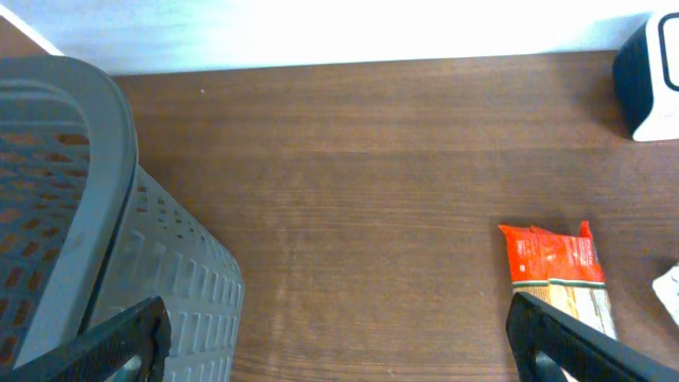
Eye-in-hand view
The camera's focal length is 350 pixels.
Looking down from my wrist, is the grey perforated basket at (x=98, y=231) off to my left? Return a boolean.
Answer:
true
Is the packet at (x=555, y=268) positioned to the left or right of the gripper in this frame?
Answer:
right
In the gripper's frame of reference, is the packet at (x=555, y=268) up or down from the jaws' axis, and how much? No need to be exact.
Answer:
15 cm down
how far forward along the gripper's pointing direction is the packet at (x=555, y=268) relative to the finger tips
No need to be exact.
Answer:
21 cm
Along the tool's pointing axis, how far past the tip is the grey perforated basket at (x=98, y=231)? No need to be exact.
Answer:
5 cm
